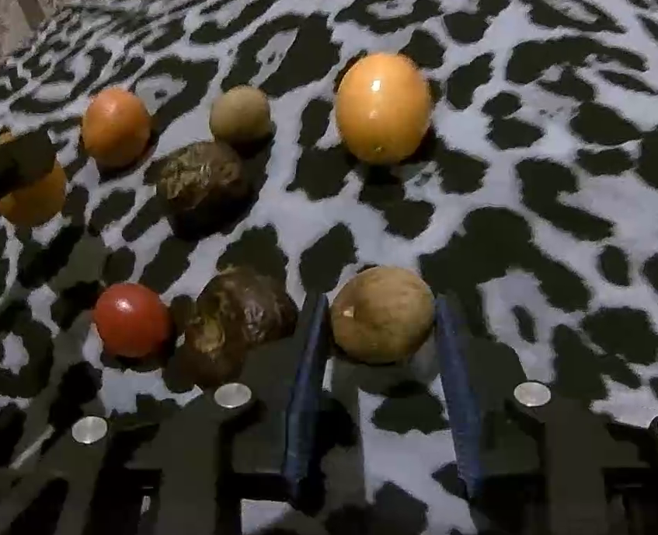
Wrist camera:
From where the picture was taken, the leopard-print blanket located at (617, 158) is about 6 inches away.
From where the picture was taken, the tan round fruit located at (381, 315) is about 4 inches away.
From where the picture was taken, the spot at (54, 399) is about 7 inches away.
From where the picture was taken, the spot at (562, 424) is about 3 inches away.
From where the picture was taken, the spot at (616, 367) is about 5 inches away.
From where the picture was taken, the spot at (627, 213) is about 6 inches away.
